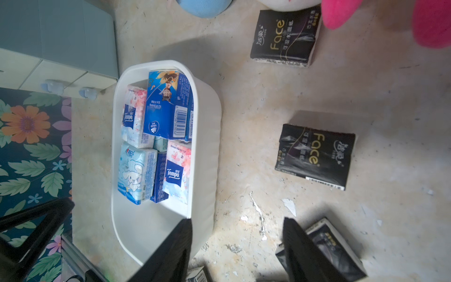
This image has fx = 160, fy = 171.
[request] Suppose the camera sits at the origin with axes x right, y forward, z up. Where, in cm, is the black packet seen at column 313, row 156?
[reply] (7.5, 14.3, -1.5)
